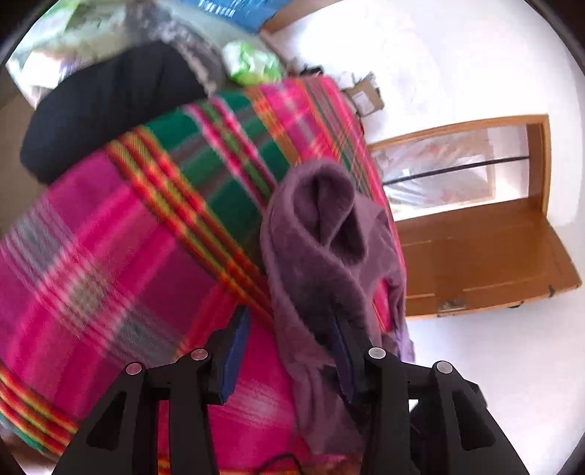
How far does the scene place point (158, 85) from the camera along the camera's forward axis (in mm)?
191

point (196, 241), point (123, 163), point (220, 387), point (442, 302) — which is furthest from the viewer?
point (442, 302)

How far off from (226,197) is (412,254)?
1669 millimetres

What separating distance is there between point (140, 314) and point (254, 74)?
1.399 feet

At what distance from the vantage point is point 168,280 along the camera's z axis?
0.11 metres

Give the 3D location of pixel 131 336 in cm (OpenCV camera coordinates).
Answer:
(-7.7, 4.6, 8.1)

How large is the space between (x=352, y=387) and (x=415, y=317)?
52.33 inches

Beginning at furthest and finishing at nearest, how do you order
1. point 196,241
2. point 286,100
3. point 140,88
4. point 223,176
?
1. point 286,100
2. point 140,88
3. point 223,176
4. point 196,241

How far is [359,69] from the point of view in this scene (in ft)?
3.36

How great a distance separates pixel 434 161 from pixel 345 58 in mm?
1037

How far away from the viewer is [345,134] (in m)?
0.43

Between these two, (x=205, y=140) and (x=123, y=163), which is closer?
(x=123, y=163)

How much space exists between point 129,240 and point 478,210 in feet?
7.16

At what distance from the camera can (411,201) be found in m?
1.80

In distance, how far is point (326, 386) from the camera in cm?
15.9

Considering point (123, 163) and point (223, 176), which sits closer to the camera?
point (123, 163)

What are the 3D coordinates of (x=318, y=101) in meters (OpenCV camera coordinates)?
(0.044, -0.232, 0.337)

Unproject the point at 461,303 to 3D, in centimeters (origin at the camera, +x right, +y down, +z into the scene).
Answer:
(96.2, 36.0, 100.0)

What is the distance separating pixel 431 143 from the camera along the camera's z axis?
139.2 centimetres

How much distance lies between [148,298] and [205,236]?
51mm

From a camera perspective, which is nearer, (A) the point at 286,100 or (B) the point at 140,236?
(B) the point at 140,236

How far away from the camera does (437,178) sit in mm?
1564

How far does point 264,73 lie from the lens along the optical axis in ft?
1.21
